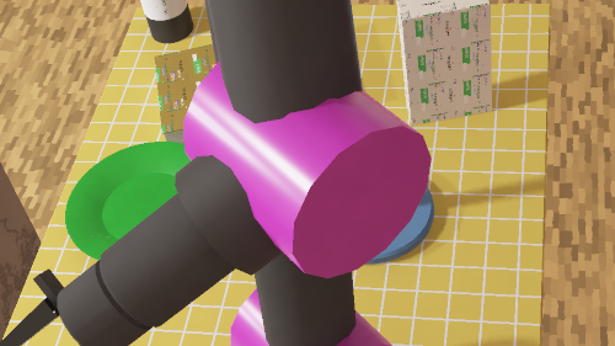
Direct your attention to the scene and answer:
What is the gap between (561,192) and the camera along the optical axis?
2.364 metres

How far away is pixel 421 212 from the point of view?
1184 mm

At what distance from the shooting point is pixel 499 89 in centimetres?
131.8

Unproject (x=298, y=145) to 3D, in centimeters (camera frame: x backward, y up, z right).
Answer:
(-59.2, 1.5, -0.5)

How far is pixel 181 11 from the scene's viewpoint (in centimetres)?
144.3

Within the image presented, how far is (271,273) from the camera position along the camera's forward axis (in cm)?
82.3

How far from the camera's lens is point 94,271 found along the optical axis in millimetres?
663

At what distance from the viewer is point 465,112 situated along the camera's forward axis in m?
1.291

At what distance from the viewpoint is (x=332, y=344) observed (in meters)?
0.882

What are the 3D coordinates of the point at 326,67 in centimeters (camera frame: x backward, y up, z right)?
(-60.3, 5.9, 1.1)

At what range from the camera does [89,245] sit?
121.8 centimetres

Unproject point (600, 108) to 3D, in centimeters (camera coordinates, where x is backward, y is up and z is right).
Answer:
(-252.0, 14.9, 68.5)
